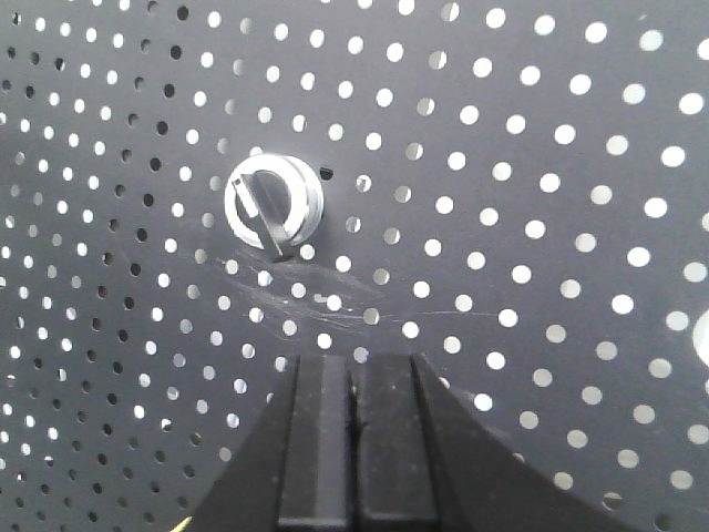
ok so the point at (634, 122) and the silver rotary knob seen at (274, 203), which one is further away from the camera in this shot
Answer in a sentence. Depth comparison of the point at (634, 122) and the silver rotary knob seen at (274, 203): the farther is the silver rotary knob seen at (274, 203).
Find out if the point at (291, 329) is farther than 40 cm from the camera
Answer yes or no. no
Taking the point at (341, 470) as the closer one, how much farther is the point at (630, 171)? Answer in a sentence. The camera's distance to the point at (630, 171) is greater than its distance to the point at (341, 470) by 9.9 cm.
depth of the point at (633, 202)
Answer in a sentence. The depth of the point at (633, 202) is 17.8 cm.
